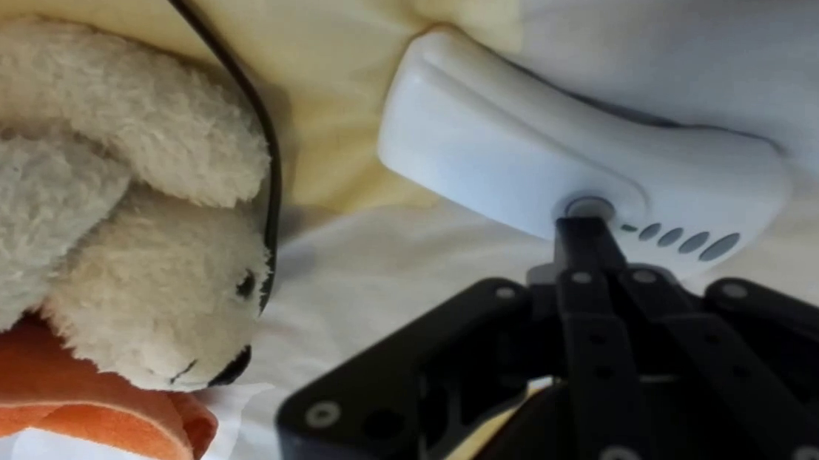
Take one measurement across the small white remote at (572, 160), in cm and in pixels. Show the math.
Real size ≈ 12.5 cm
Edge pixels: (387, 95), (764, 228)
Apparent size = √((764 - 387)² + (228 - 95)²) = 400 px
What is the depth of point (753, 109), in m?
0.161
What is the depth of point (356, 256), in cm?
21.3
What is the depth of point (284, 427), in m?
0.080
